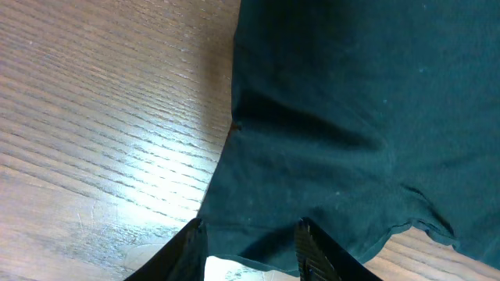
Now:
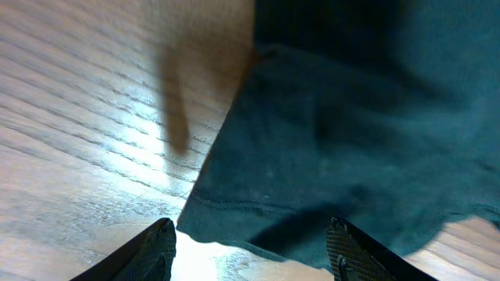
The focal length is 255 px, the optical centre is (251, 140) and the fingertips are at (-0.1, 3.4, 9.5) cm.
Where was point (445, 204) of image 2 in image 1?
[386, 219]
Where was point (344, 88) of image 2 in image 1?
[295, 141]
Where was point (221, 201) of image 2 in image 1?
[217, 224]
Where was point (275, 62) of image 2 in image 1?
[246, 128]
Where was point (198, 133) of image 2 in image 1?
[199, 175]
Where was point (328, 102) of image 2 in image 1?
[286, 151]
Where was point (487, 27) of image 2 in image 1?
[385, 95]
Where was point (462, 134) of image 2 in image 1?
[385, 166]
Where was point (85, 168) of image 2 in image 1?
[122, 204]
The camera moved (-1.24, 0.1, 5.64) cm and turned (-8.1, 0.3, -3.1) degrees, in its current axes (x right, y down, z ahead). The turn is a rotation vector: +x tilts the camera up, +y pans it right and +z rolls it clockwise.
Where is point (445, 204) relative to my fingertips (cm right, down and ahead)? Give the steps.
Same point in image 1: (386, 219)
Lens distortion: small
With the camera's turn undone = (386, 219) rotated by (8.1, -0.3, 3.1) degrees = (376, 188)
Parallax in x = 376 - 445 = -69 px
Pixels from centre = 376 - 251 = 125 px
Depth = (focal length * move right - pixels from centre * move ahead) / parallax = (255 * (-1.24) - 125 * 5.64) / (-69) = (-316.2 - 705) / (-69) = -1021.2 / (-69) = 14.8 cm
Right of the camera ≈ 11.4 cm
Down from the camera ≈ 3.8 cm
Offset = (right, down, depth) - fingertips = (11.4, 3.8, 14.8) - (-0.1, 3.4, 9.5) = (11.5, 0.4, 5.3) cm
Between the fingers? no
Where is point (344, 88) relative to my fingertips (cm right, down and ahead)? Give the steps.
Same point in image 1: (295, 141)
Lens distortion: small
With the camera's turn undone = (295, 141) rotated by (8.1, -0.3, 3.1) degrees = (295, 107)
Parallax in x = 295 - 344 = -49 px
Pixels from centre = 295 - 251 = 44 px
Depth = (focal length * move right - pixels from centre * move ahead) / parallax = (255 * (-1.24) - 44 * 5.64) / (-49) = (-316.2 - 248.16) / (-49) = -564.36 / (-49) = 11.5 cm
Right of the camera = (x - centre x) * depth / focal length = (344 - 251) * 11.5 / 255 = 4.2 cm
Down from the camera = (y - centre y) * depth / focal length = (88 - 140) * 11.5 / 255 = -2.3 cm
Offset = (right, down, depth) - fingertips = (4.2, -2.3, 11.5) - (-0.1, 3.4, 9.5) = (4.3, -5.7, 2.0) cm
Between the fingers? no
